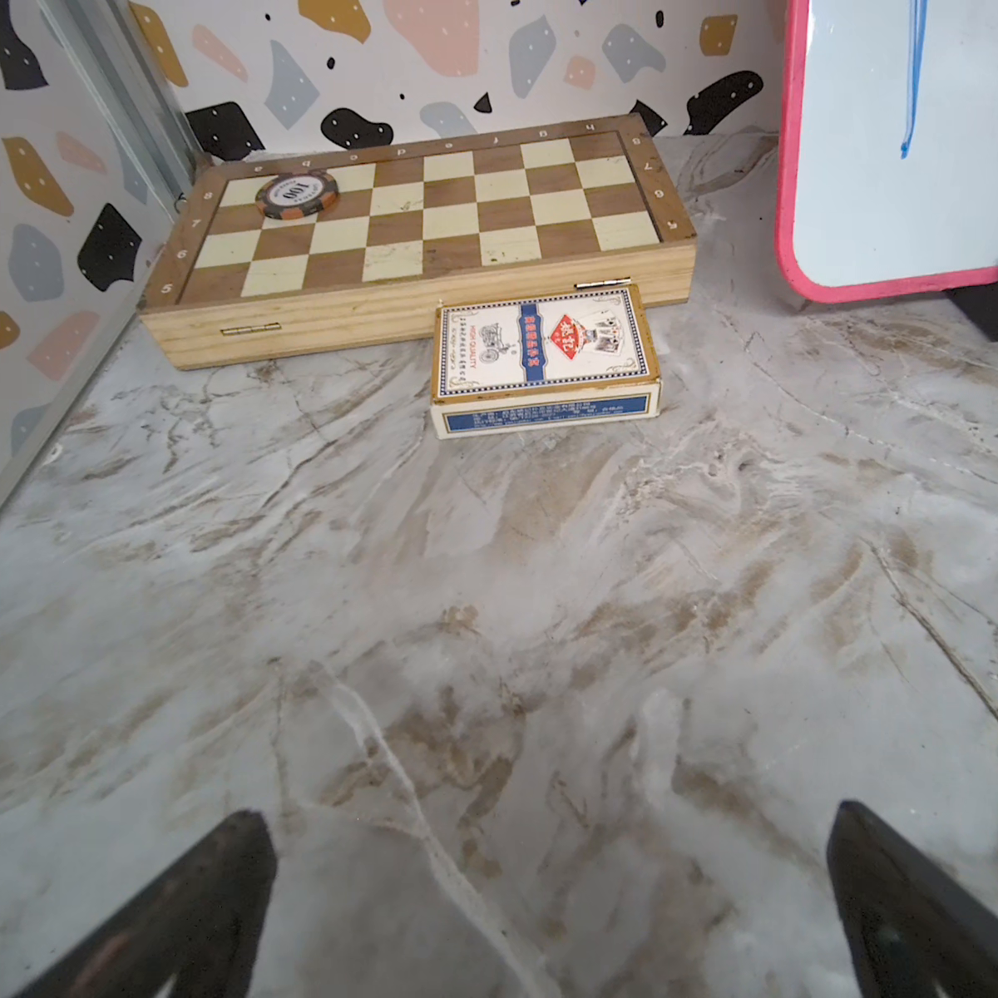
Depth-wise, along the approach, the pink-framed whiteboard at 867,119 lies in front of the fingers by 0.18 metres.
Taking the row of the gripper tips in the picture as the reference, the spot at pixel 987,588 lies above it.
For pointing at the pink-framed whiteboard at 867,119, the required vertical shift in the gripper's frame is up.
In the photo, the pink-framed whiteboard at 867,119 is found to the right of the gripper.
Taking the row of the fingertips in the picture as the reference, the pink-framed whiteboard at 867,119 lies above it.
